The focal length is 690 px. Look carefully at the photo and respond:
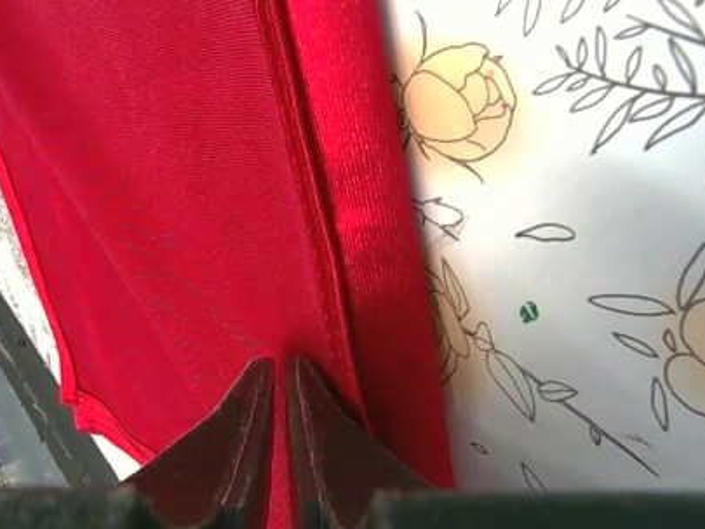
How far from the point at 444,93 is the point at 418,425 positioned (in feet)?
0.195

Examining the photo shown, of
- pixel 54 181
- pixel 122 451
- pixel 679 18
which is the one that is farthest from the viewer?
pixel 122 451

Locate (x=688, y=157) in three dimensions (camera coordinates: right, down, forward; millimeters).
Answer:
(36, -11, 77)

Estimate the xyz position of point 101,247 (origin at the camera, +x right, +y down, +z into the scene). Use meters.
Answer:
(-0.085, -0.006, 0.225)

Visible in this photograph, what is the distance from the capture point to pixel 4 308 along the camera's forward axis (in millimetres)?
401

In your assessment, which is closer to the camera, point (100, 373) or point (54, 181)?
point (54, 181)

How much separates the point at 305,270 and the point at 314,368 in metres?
0.021

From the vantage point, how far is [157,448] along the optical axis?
9.0 cm

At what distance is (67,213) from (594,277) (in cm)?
20.1

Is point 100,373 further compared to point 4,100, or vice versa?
point 100,373

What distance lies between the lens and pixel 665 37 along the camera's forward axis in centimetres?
7.4

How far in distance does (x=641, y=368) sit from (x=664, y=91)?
35 millimetres

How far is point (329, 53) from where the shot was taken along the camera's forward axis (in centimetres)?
10.3

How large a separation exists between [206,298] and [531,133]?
107mm

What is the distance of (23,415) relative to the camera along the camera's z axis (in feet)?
1.637

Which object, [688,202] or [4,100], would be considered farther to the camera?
[4,100]

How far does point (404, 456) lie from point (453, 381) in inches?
1.13

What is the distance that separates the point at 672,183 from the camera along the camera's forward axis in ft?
0.259

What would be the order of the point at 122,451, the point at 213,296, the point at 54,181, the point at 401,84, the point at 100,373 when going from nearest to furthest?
the point at 401,84
the point at 213,296
the point at 54,181
the point at 100,373
the point at 122,451

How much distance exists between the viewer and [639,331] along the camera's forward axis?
8.8 centimetres

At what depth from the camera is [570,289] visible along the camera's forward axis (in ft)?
0.307

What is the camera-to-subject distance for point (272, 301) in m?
0.147

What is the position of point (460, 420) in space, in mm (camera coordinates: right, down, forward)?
(18, 27, 120)
